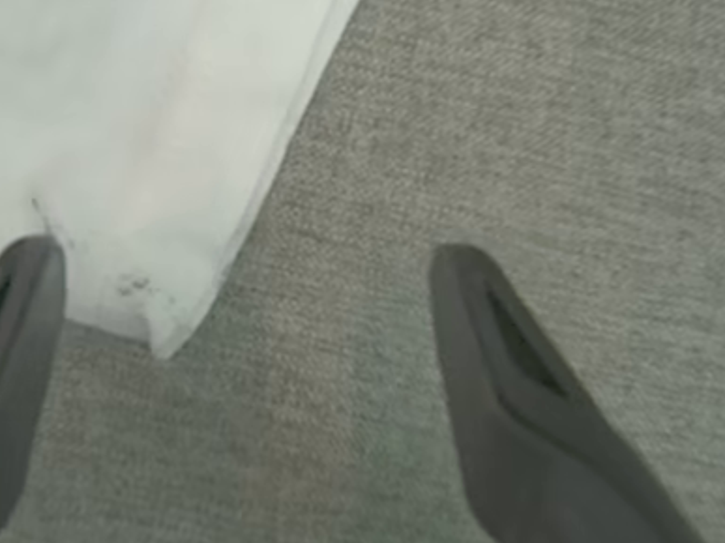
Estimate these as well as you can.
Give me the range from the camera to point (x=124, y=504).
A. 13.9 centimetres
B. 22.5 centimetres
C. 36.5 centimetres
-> A. 13.9 centimetres
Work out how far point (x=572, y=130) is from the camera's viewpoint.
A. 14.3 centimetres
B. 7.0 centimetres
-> A. 14.3 centimetres
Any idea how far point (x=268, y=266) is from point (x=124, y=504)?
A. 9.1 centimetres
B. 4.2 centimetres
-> B. 4.2 centimetres
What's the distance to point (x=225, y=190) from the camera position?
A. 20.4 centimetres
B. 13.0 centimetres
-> B. 13.0 centimetres
